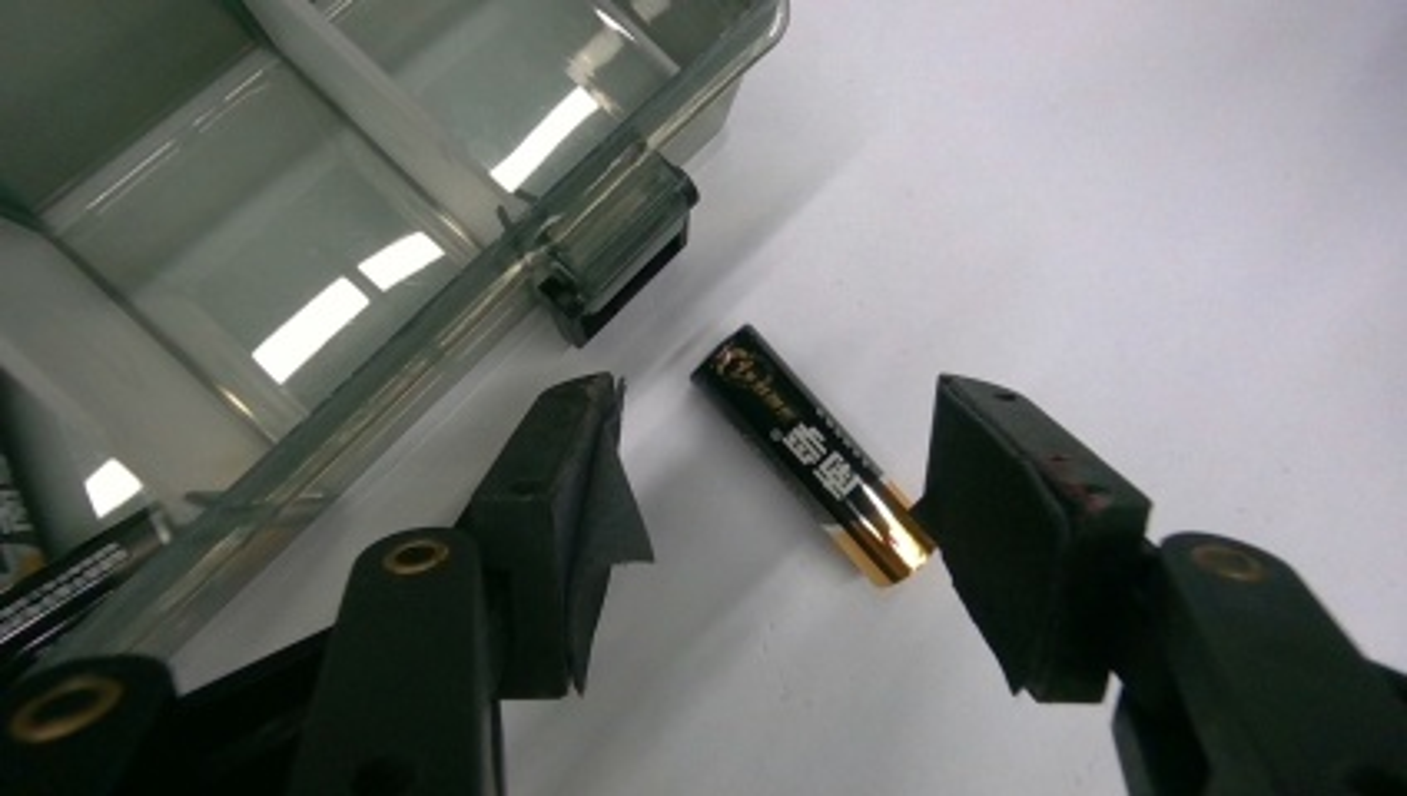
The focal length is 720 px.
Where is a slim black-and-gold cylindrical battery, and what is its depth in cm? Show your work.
Location: (768, 406)
Edges: (718, 346), (912, 569)
Size in pixels = √((912 - 718)² + (569 - 346)²) = 296 px
Actual size ≈ 4.8 cm
Distance from the camera = focal length · actual size / size in pixels = 720 · 4.8 / 296 = 11.7 cm
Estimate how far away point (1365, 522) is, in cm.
14.7
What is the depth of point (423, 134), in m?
0.088
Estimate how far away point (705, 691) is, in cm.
12.2
